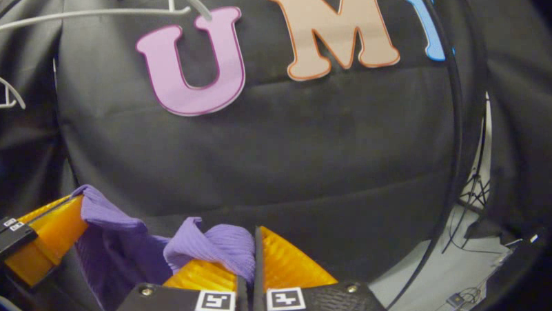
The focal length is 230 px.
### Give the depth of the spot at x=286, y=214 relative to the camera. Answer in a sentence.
The spot at x=286, y=214 sits about 57.6 cm away.

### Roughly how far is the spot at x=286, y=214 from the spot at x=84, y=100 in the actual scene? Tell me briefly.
Roughly 69.0 cm in a straight line.

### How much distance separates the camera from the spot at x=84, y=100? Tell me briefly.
Estimated at 43.7 cm.

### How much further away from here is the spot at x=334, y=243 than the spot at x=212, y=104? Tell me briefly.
9.7 cm behind.

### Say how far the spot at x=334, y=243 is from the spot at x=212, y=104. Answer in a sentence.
I get 57.1 cm.

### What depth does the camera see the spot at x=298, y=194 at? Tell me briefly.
56.8 cm, roughly.

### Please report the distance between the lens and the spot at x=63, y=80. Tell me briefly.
About 37.7 cm from the camera.

